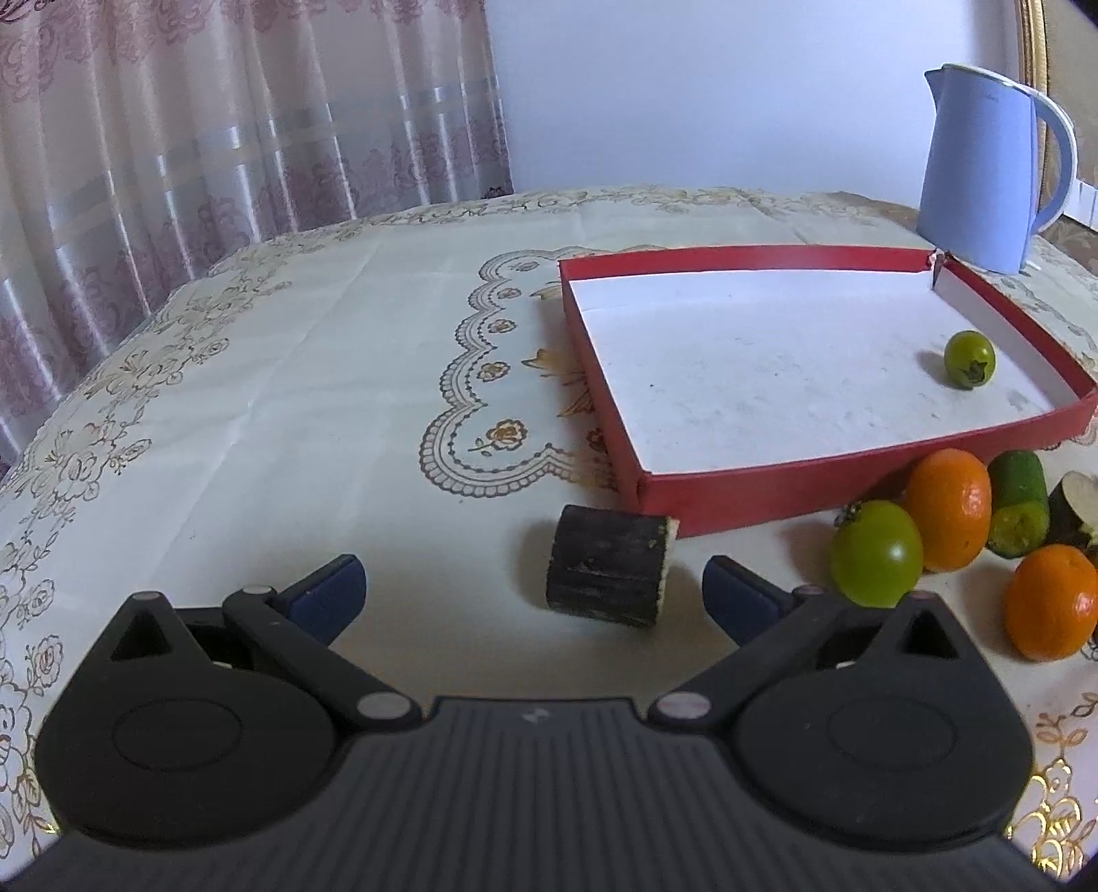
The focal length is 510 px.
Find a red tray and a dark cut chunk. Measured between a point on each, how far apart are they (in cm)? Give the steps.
Red tray: at (788, 481), depth ~ 15.2 cm
Dark cut chunk: at (609, 576), depth ~ 13.5 cm
Offset in the image plane ~ 6.7 cm
Depth offset = 15.2 - 13.5 = 1.7 cm
Total distance = sqrt(offset in the image plane**2 + depth offset**2) = sqrt(6.7**2 + 1.7**2) = 6.9 cm
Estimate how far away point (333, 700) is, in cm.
6.0
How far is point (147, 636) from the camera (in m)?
0.07
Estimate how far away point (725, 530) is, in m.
0.17
